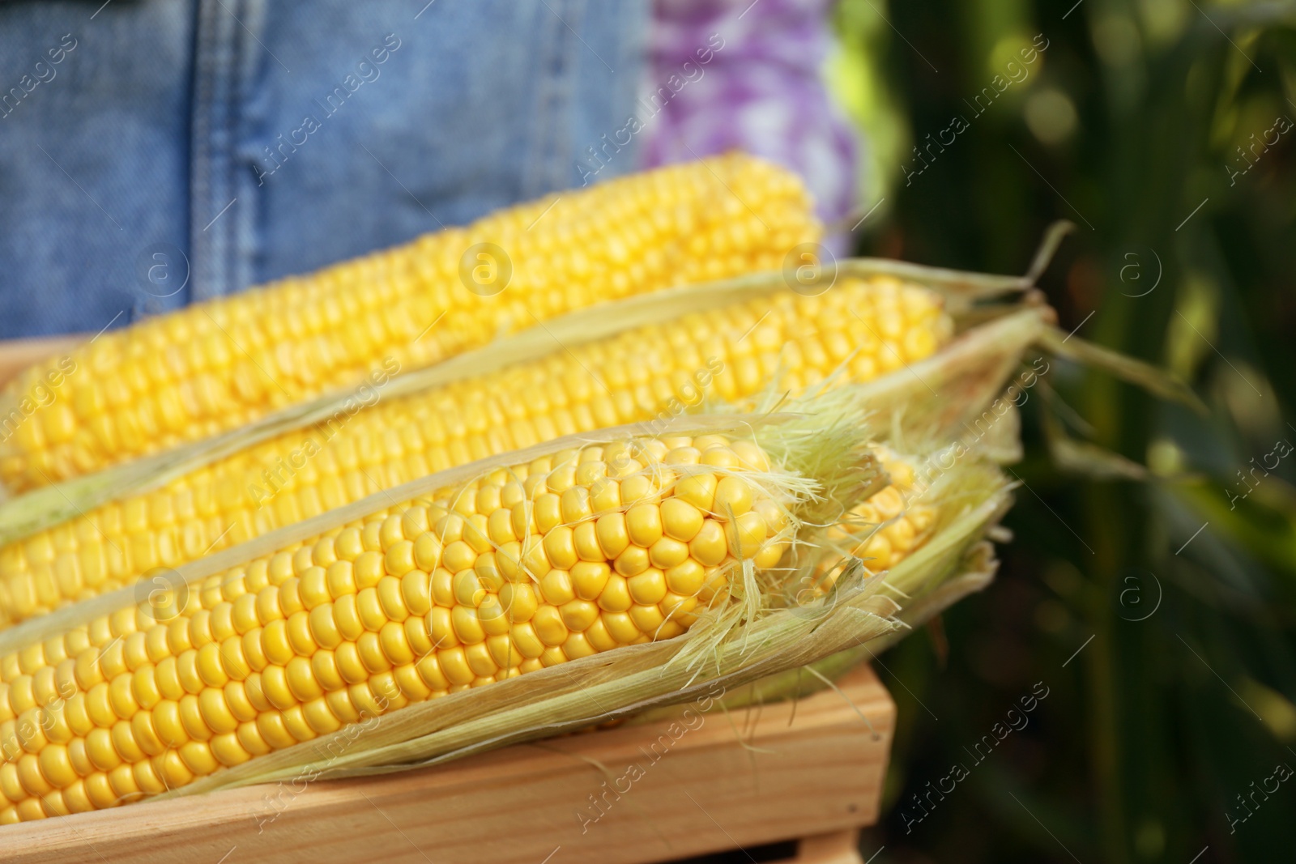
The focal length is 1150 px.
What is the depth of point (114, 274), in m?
0.426
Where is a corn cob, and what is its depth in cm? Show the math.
Location: (884, 521)
Opposite edges: (824, 589), (913, 466)
Span in the image = sqrt((913 - 824)**2 + (589 - 466)**2) = 152 px
Actual span ~ 4.0 cm
Distance = focal length * actual span / span in the image = 1150 * 4.0 / 152 = 30.3 cm
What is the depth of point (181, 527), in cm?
33.2
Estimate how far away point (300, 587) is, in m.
0.286
